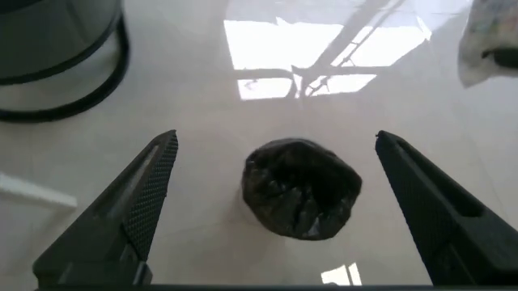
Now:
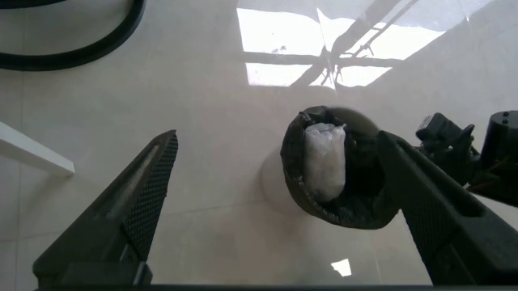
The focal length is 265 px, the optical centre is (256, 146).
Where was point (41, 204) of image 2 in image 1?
[49, 234]
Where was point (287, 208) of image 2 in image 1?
hidden
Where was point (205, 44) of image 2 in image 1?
[193, 69]
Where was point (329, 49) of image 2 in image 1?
[313, 62]
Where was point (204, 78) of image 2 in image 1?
[193, 102]
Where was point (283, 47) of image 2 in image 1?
[268, 64]
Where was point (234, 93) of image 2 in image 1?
[222, 114]
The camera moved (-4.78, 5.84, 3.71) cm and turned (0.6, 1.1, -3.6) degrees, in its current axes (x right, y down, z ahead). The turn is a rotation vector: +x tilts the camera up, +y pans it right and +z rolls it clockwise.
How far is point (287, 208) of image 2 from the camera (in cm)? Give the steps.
In image 1: hidden, so can't triangulate
Estimated depth ~ 73.2 cm
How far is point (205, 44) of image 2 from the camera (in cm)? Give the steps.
In image 1: (193, 69)
Lens distortion: small
With the camera's turn undone = (193, 69) rotated by (-0.6, -1.1, 3.6) degrees = (193, 68)
Shift in y = 68 - 44 = 24 px
Pixels from centre = 68 - 146 = -78 px
Depth = (focal length * move down - pixels from centre * move ahead) / shift = (265 * 5.84 - (-78) * 3.71) / 24 = (1547.6 - (-289.38)) / 24 = 1836.98 / 24 = 76.5 cm
